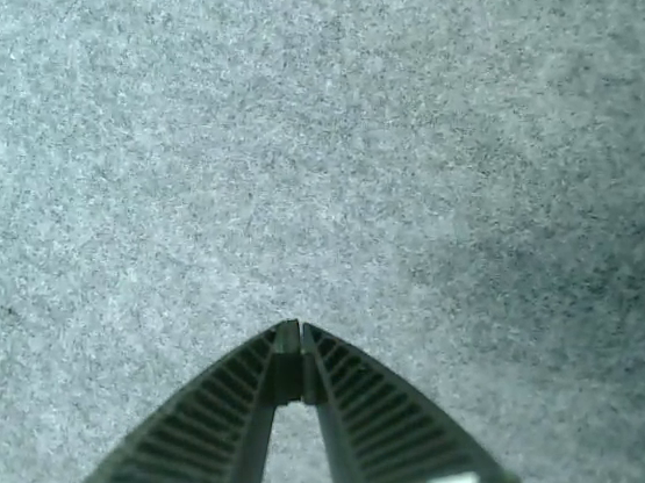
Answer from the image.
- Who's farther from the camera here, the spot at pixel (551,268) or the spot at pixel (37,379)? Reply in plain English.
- Depth comparison of the spot at pixel (551,268) and the spot at pixel (37,379): the farther is the spot at pixel (37,379).
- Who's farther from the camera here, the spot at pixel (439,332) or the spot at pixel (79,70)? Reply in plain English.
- Depth comparison of the spot at pixel (439,332) and the spot at pixel (79,70): the farther is the spot at pixel (79,70).
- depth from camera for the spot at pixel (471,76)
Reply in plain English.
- The spot at pixel (471,76) appears at a camera distance of 9in.
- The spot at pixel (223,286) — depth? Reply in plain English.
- The range from the camera to the spot at pixel (223,286) is 9in.
